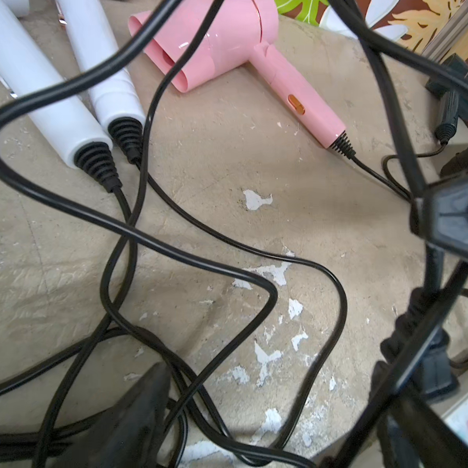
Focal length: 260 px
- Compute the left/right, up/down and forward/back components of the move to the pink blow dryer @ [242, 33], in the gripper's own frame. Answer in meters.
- Left by 0.031 meters; up by 0.135 meters; forward by 0.265 meters.
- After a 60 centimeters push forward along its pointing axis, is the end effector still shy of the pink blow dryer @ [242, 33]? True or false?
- False.
